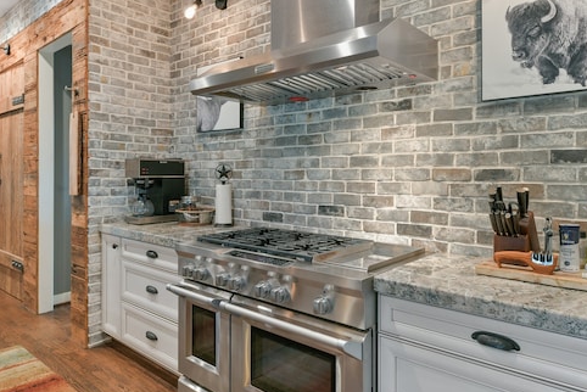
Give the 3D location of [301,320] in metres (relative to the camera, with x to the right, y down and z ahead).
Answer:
(0.03, 0.52, 1.78)

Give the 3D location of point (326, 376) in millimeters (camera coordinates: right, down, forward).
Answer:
(134, 724, 1736)

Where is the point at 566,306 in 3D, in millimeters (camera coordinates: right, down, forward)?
(784, 315, 1239)

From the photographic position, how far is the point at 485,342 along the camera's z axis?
1.35 m

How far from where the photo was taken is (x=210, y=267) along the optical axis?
219cm

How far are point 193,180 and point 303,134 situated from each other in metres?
1.22

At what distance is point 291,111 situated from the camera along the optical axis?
2717mm

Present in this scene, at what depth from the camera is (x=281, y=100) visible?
2.65 meters

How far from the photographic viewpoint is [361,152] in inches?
93.3

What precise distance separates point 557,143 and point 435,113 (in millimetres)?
543

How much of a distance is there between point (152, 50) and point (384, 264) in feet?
9.12

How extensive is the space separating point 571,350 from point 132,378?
97.9 inches

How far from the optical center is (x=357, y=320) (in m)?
1.61

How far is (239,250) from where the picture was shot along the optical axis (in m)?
2.13

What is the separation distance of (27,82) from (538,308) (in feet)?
14.7

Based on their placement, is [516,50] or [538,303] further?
[516,50]

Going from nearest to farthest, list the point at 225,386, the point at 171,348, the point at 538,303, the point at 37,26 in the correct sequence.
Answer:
the point at 538,303 → the point at 225,386 → the point at 171,348 → the point at 37,26

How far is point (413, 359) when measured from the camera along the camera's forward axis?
1.53 m

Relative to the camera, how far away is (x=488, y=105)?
1909 mm

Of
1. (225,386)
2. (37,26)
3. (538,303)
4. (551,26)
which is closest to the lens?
(538,303)

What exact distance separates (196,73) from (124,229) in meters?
1.37

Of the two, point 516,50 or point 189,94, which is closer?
point 516,50
